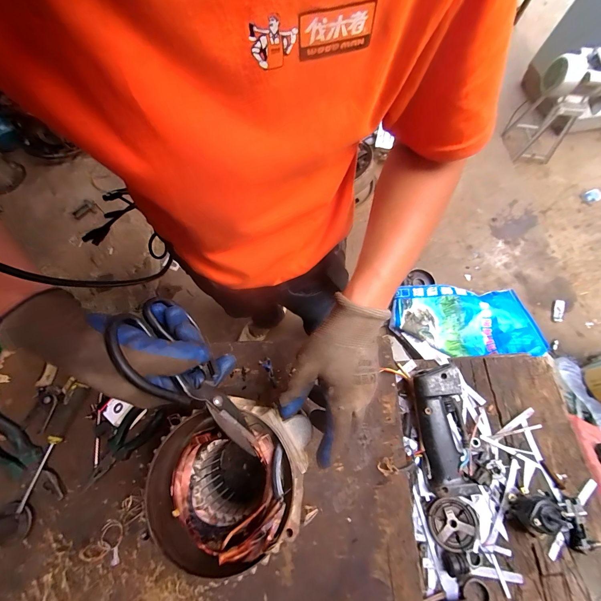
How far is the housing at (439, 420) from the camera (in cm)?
44.7
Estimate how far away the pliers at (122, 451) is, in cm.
46.1
